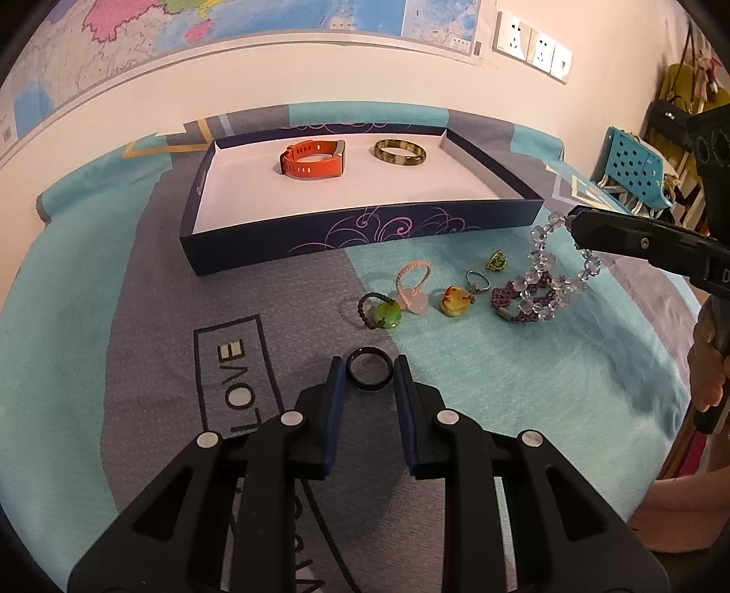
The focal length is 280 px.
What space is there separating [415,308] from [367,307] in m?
0.028

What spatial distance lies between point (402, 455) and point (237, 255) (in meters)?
0.142

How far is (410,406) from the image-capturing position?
85 mm

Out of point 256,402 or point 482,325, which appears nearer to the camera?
point 256,402

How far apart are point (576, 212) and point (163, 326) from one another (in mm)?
232

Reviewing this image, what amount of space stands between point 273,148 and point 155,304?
21.5cm

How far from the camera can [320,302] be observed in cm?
15.6

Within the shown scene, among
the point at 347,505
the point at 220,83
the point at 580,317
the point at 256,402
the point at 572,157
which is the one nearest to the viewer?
the point at 347,505

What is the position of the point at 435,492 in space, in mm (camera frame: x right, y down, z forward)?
(29, 84, 94)

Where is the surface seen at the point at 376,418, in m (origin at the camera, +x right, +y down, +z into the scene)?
(0.004, 0.055, 0.116)

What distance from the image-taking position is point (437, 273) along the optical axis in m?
0.180

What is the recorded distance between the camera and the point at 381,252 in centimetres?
18.8

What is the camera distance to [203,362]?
121mm

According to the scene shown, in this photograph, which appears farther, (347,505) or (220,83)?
(220,83)

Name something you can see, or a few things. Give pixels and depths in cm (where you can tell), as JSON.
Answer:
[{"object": "purple beaded bracelet", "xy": [515, 299]}, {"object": "amber ring", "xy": [455, 299]}, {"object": "navy tray", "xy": [365, 232], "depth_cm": 18.2}, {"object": "pink ring", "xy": [413, 287]}, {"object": "orange smartwatch", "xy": [313, 158]}, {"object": "mottled bangle", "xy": [400, 152]}]

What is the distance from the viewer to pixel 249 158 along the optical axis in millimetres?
264

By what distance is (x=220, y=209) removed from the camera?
200 mm

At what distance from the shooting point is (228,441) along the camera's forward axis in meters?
0.068
